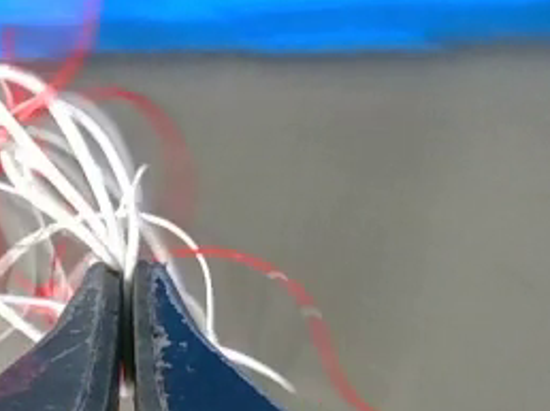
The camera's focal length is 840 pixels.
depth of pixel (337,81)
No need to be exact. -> About 33 cm from the camera.
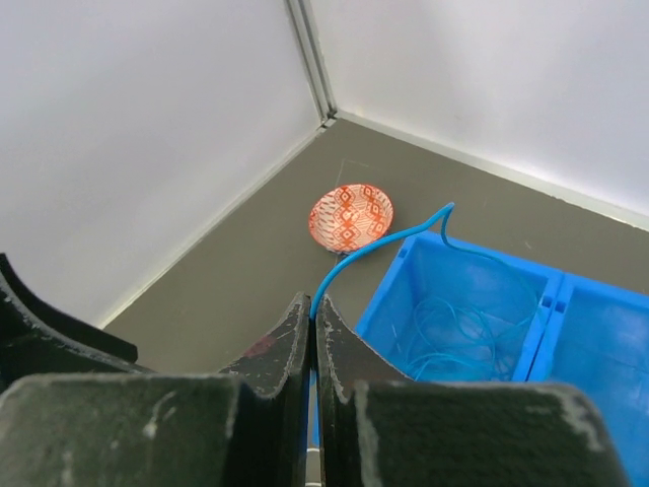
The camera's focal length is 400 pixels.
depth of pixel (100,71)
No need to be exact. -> About 52 cm from the camera.
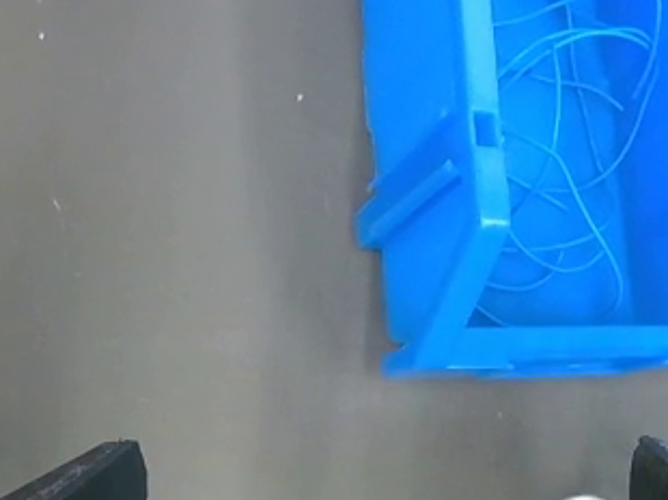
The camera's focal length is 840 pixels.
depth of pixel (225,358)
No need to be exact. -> About 33 cm from the camera.
